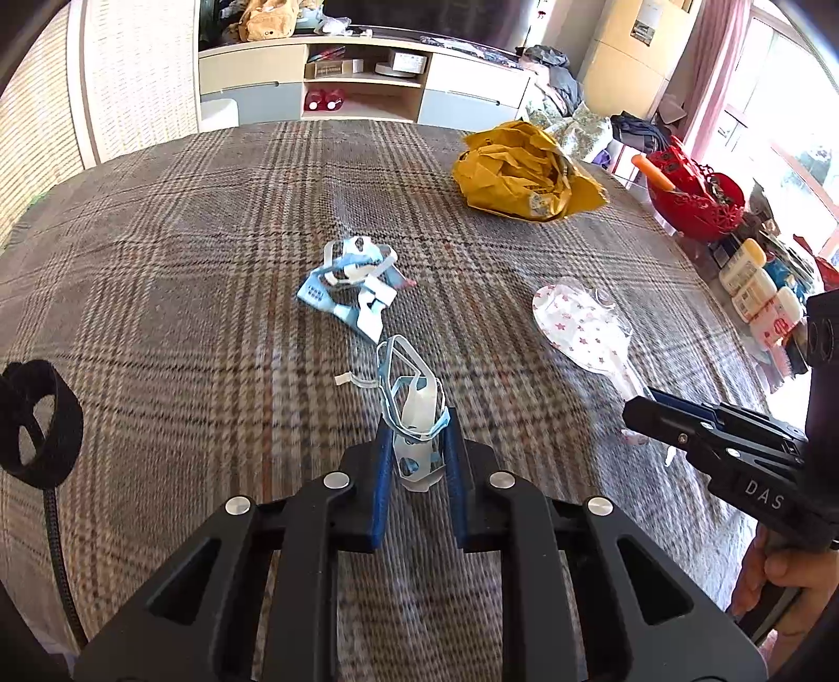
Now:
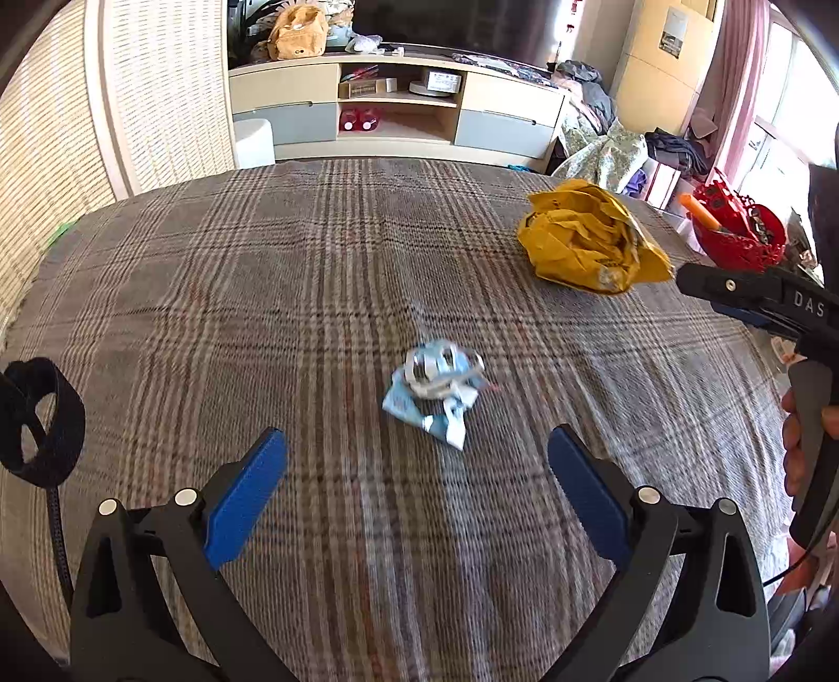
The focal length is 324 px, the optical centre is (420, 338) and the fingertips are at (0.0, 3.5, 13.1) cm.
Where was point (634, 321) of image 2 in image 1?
[573, 253]
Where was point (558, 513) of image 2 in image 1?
[486, 417]
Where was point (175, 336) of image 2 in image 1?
[127, 263]
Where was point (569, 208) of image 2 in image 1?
[501, 143]
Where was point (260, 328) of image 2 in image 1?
[201, 249]
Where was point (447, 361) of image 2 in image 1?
[358, 248]
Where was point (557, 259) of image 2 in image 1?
[486, 186]
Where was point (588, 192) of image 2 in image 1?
[519, 129]
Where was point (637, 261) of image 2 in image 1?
[568, 188]
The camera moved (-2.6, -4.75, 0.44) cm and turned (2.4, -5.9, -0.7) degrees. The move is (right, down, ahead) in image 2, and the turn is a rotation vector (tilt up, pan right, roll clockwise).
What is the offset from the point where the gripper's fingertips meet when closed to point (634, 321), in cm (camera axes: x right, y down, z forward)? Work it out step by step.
In image 1: (573, 253)
Lens distortion: too large to triangulate
Depth by eye ≈ 23.6 cm
Right of the camera ≈ 18.5 cm
Down from the camera ≈ -1.5 cm
From the fingertips = (right, down, depth) - fingertips = (18.5, -1.5, 23.6) - (0.0, 3.5, 13.1) = (18.5, -5.0, 10.5) cm
Is that point where the fingertips would close? no
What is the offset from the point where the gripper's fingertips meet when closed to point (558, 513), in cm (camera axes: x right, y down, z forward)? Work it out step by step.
In image 1: (486, 417)
Lens distortion: too large to triangulate
Depth by eye ≈ 14.0 cm
Right of the camera ≈ 7.2 cm
Down from the camera ≈ 9.1 cm
From the fingertips = (right, down, depth) - fingertips = (7.2, 9.1, 14.0) - (0.0, 3.5, 13.1) = (7.2, 5.6, 0.9) cm
Is that point where the fingertips would close? no
